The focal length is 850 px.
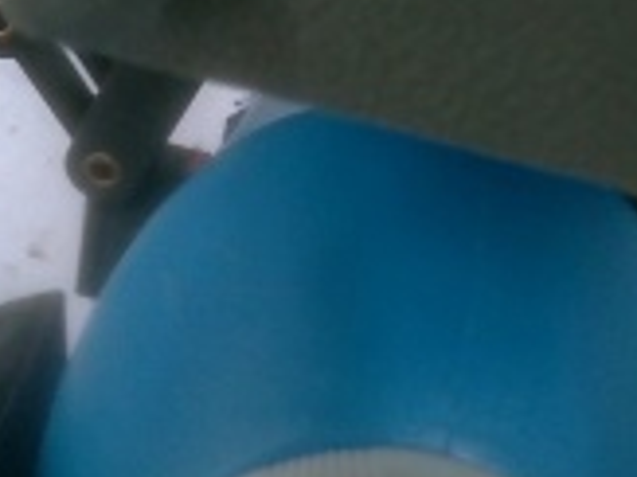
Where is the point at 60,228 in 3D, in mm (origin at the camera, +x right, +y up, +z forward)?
(-109, 4, 349)

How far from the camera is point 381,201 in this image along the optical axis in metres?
0.07

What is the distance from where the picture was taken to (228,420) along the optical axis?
0.214 ft

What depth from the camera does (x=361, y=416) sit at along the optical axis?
64 millimetres

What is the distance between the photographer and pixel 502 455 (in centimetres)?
6.5

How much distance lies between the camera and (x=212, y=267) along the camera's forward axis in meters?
0.07

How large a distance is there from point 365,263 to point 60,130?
0.978 ft

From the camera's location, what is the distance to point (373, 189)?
0.230 feet

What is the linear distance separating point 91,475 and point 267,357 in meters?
0.02

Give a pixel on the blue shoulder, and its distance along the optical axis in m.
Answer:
(365,314), 0.067 m

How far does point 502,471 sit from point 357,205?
0.02 metres

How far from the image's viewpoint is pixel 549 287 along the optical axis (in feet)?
0.23

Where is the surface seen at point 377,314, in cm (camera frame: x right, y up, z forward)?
(0.4, -0.6, 6.7)

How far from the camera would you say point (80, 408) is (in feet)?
0.24
